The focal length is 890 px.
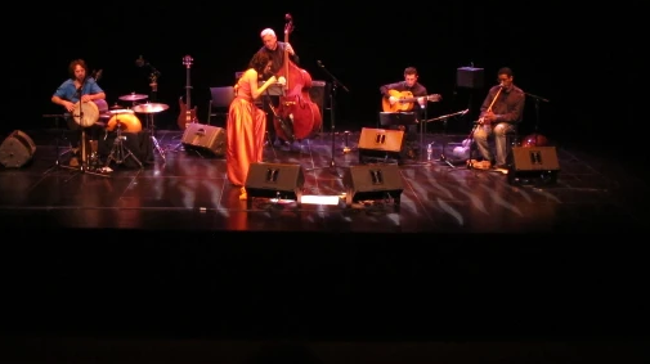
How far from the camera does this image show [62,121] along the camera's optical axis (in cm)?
1129

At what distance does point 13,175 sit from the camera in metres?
8.47

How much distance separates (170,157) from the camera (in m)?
9.47

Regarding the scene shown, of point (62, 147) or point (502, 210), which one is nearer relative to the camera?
point (502, 210)

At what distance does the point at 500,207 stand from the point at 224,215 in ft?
7.53

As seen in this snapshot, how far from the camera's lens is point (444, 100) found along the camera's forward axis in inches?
455

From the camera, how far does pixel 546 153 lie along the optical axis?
8362mm

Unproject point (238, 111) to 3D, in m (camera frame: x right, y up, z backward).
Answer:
(-0.75, 0.61, -7.69)

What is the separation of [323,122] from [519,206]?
4.28 m

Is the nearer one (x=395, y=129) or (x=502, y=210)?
(x=502, y=210)

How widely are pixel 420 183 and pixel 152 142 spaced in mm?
2800

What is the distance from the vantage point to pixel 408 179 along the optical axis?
8605 mm

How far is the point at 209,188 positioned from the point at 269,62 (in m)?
1.26

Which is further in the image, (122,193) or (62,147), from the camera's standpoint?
(62,147)

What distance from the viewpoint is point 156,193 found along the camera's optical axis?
7.78 metres

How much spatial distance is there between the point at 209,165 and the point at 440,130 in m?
3.43

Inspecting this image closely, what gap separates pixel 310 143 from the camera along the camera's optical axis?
33.9 feet

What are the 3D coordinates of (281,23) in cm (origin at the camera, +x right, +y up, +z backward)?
(-53, 194, -1086)

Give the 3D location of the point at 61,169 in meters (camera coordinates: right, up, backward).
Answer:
(-2.61, 0.13, -8.76)

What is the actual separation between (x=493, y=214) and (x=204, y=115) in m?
4.94

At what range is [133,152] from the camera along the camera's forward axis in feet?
29.2
